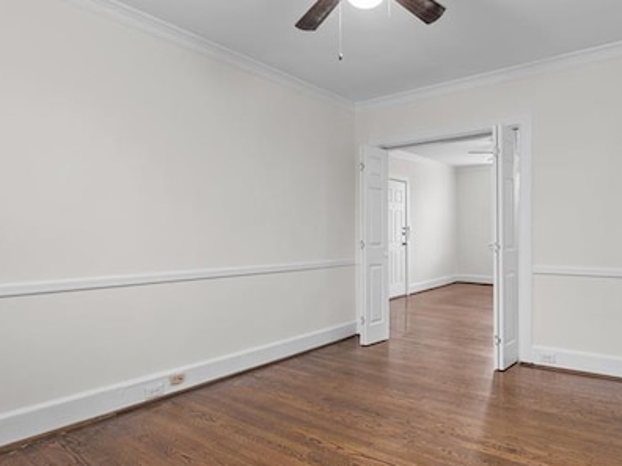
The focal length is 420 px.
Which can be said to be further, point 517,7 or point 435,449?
point 517,7

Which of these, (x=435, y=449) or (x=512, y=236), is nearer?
(x=435, y=449)

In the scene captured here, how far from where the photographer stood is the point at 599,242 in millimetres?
3123

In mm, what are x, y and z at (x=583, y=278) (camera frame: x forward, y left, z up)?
(3211, -2282, -379)

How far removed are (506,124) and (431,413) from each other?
257 centimetres

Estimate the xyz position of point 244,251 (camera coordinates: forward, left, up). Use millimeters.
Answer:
(3818, 537, -168)

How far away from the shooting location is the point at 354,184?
4.89 m

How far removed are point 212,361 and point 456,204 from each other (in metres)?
7.16

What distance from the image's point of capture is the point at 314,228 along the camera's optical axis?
4.45m

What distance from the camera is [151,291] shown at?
324 cm

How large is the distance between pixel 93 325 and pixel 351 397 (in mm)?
1756

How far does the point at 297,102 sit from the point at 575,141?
2581mm

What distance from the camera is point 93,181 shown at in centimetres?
298

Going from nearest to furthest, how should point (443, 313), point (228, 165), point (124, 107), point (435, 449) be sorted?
point (435, 449) < point (124, 107) < point (228, 165) < point (443, 313)

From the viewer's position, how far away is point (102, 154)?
302cm

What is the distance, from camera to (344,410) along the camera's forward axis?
280 centimetres

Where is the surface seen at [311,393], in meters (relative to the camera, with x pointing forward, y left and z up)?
(3.16, -0.03, -1.19)

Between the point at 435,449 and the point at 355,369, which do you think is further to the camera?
the point at 355,369

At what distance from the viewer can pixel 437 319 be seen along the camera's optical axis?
5.53 m

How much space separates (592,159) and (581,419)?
6.70 feet

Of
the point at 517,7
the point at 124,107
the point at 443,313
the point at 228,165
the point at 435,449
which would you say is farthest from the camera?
the point at 443,313

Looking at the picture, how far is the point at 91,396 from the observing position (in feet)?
9.56

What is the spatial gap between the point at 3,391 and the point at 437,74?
392cm
